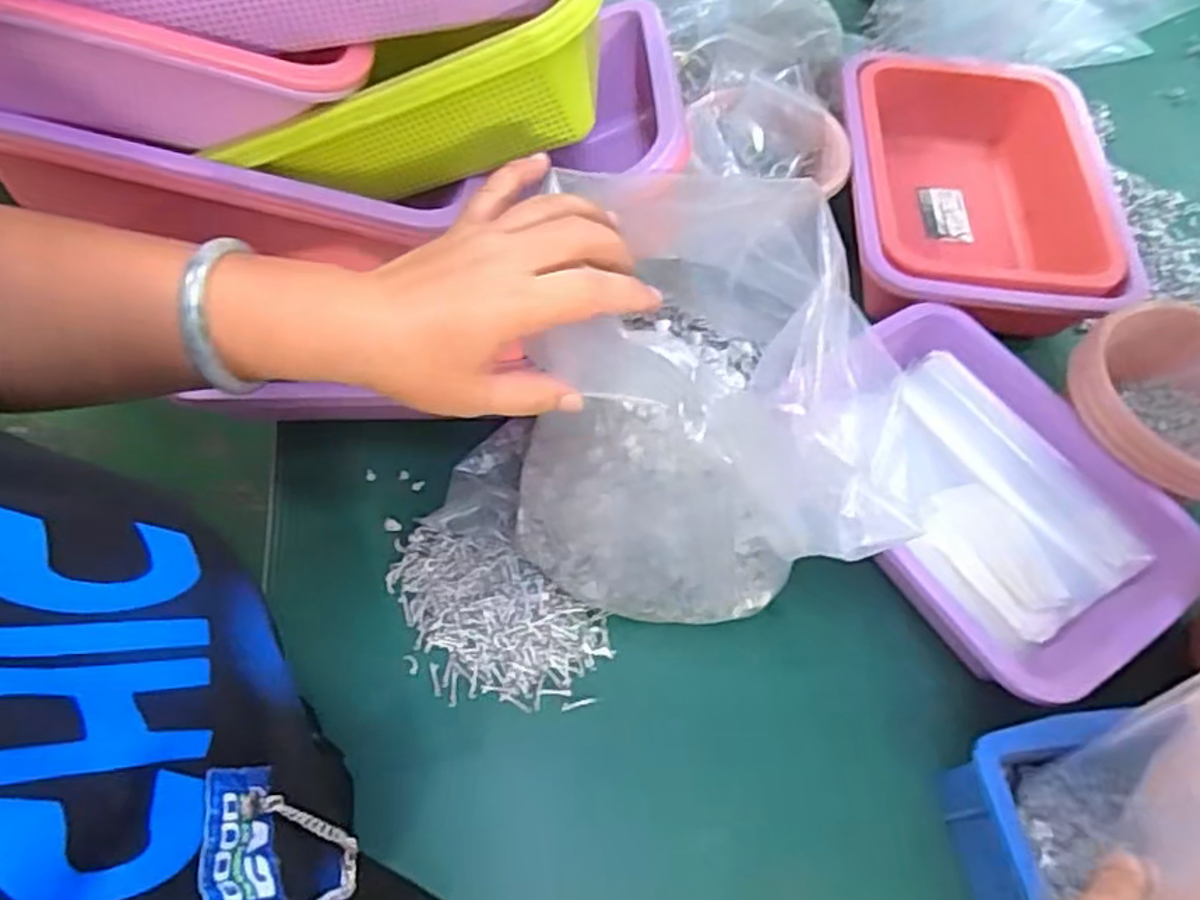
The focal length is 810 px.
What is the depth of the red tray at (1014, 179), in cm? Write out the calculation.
Edges: (852, 206), (1123, 208)
Actual size ≈ 24.3 cm
Size in the image = √((1123 − 852)² + (208 − 206)²) = 271 px
Distance = focal length × actual size ÷ size in the image = 810 × 24.3 ÷ 271 = 72.6 cm
